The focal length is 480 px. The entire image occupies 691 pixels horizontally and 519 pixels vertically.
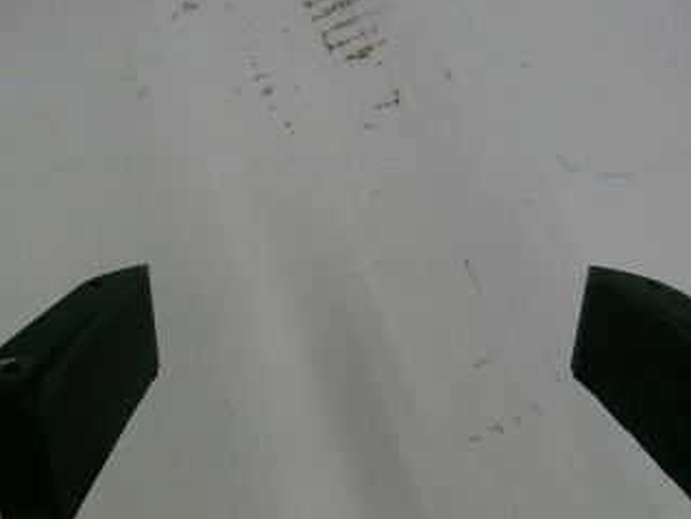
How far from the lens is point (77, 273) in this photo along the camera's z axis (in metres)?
0.22

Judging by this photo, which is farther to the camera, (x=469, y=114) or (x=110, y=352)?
(x=469, y=114)

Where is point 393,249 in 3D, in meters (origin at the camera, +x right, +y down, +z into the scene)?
(0.022, -0.005, 0.225)

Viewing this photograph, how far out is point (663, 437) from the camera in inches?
3.07

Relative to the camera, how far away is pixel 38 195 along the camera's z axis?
0.767ft

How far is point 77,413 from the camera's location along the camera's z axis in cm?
6.6

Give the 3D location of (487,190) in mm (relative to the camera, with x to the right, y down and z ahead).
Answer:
(68, -33, 232)

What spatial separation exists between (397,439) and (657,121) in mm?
200

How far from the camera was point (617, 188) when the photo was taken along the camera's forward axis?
0.23m

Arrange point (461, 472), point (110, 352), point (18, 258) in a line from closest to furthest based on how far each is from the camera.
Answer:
point (110, 352) → point (461, 472) → point (18, 258)

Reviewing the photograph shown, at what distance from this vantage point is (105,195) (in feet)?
0.77

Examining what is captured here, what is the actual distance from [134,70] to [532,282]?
0.765 feet

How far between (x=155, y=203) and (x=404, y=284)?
0.13 m

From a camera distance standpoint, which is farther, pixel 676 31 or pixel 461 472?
pixel 676 31

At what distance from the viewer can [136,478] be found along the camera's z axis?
199 millimetres

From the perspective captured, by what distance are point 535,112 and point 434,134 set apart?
0.05 metres

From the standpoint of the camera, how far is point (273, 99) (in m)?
0.25

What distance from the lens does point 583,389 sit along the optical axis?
208 mm

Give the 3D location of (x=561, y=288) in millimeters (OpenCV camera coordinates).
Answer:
(97, 13, 219)

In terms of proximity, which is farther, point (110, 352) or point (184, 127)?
point (184, 127)

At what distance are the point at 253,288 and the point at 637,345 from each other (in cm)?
16.6

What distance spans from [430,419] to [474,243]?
8.2 centimetres

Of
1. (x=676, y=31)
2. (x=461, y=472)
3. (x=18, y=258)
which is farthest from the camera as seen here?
(x=676, y=31)
